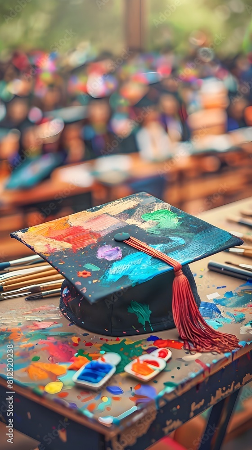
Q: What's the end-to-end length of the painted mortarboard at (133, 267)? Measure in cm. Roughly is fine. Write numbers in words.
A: thirty-six centimetres
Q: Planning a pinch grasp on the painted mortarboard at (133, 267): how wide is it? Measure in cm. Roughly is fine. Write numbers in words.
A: twenty-one centimetres
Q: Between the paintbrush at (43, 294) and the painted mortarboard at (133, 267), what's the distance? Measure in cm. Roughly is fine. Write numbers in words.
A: twenty centimetres
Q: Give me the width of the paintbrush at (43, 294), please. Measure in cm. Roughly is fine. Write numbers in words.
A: one centimetre
